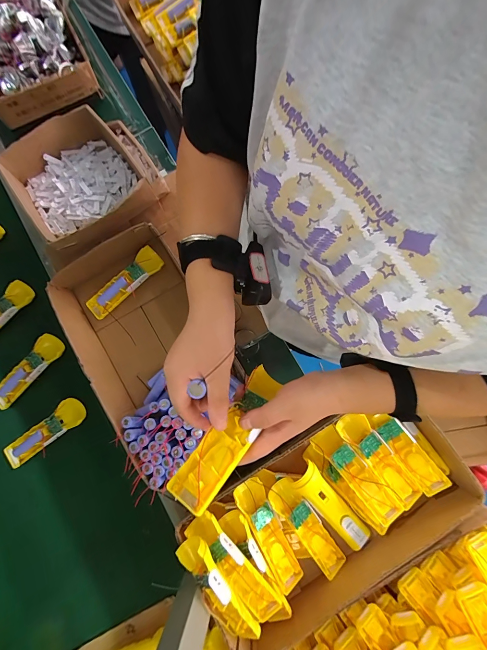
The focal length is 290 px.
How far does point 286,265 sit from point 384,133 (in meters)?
0.18

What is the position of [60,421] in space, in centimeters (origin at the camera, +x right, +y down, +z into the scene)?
(-34.4, 18.1, 55.3)

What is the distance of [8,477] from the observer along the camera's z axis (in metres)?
0.77

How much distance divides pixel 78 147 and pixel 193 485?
637 mm

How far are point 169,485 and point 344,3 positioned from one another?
362mm

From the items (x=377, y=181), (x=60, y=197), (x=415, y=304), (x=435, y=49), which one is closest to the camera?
(x=435, y=49)

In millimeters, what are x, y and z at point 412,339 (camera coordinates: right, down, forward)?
(124, 10, 216)

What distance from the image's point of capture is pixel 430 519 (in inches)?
17.73

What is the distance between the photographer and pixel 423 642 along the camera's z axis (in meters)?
0.38

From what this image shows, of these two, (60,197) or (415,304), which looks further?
(60,197)

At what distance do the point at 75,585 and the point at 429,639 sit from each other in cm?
70.8

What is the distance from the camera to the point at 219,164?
0.30 metres

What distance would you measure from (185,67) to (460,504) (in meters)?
1.00

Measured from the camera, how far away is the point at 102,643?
511 mm

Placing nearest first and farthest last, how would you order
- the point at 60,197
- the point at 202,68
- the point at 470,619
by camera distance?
the point at 202,68 → the point at 470,619 → the point at 60,197

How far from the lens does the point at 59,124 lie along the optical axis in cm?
52.2

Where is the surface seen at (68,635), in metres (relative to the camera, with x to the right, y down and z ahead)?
(-0.354, 0.626, 0.595)

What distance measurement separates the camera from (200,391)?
269 millimetres

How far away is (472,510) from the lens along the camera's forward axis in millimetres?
428

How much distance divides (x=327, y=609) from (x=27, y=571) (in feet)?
2.16

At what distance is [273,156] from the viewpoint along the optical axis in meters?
0.21

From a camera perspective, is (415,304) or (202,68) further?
(202,68)

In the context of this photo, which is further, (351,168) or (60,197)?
(60,197)
